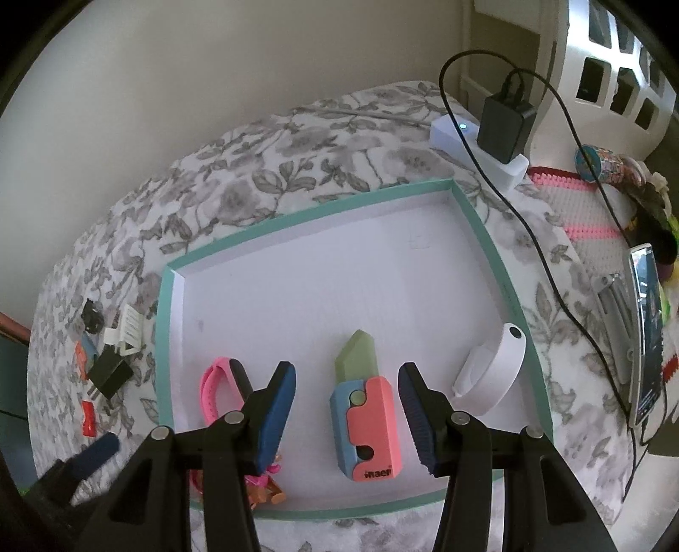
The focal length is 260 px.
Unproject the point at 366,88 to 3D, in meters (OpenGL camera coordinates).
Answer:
(0.039, 0.388, -0.365)

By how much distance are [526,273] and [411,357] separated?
12.8 centimetres

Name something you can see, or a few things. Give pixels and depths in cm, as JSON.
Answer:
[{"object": "floral cloth", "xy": [297, 145], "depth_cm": 29.5}, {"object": "teal-rimmed tray", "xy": [164, 323], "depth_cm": 20.5}]

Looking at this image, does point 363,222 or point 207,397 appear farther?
point 363,222

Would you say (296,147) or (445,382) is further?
(296,147)

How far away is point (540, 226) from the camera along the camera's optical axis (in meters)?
0.200

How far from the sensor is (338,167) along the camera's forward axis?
0.263 m

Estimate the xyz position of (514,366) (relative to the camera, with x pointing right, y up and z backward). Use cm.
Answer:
(9.6, -3.8, -12.3)

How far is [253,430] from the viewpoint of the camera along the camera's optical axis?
0.074 metres

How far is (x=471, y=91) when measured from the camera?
1.108 ft

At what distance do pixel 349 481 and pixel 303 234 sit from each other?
20.9 centimetres

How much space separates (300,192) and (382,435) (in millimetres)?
239

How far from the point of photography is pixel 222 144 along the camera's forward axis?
1.116 feet

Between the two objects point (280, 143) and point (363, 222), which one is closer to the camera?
point (363, 222)

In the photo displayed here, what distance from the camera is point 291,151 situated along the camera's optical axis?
0.292 metres

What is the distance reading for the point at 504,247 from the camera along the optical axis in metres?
0.199

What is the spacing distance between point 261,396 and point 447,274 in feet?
0.546

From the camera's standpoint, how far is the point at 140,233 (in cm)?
30.4
